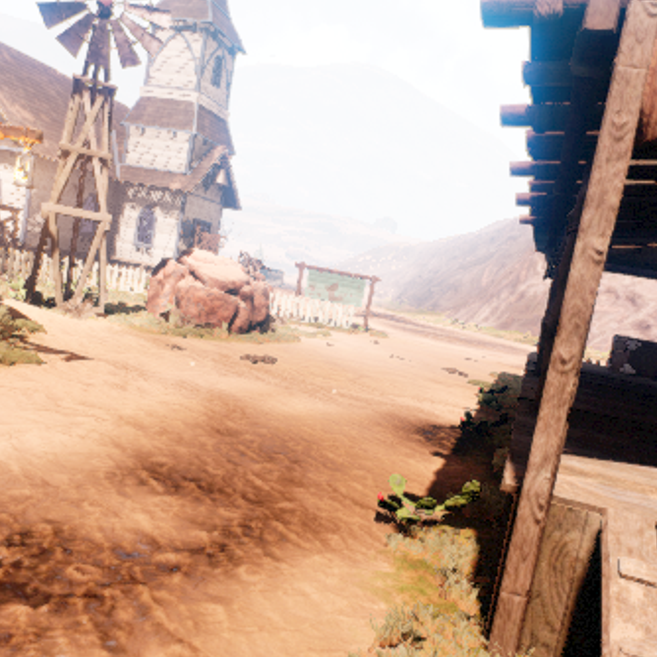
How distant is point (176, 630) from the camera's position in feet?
10.6

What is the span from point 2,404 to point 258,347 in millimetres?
8552

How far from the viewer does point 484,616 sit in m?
3.61

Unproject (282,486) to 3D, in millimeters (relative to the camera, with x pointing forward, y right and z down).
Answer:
(5660, -403, 1441)

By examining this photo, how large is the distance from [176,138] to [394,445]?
95.8ft

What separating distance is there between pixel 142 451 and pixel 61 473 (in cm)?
96

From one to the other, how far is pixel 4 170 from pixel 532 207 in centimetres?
2683

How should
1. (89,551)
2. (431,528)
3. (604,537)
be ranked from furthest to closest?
(431,528), (89,551), (604,537)

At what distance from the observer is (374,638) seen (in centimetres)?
336

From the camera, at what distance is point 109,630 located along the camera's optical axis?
10.4 feet

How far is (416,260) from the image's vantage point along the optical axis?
3036 inches

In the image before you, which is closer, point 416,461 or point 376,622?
point 376,622

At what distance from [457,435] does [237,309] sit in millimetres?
8653

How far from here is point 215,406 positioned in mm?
8424

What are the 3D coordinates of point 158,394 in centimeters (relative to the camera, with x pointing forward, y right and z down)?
(846, -224, 89)

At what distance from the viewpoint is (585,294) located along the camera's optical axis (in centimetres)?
319

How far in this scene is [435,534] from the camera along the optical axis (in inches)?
197

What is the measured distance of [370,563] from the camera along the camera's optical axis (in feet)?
14.4

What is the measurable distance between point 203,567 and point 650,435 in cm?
444

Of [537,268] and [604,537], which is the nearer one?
[604,537]

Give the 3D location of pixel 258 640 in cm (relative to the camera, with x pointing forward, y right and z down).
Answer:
(327, -36, 165)

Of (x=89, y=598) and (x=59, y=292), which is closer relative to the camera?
(x=89, y=598)

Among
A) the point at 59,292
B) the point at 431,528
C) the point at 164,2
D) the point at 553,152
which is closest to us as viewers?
the point at 431,528
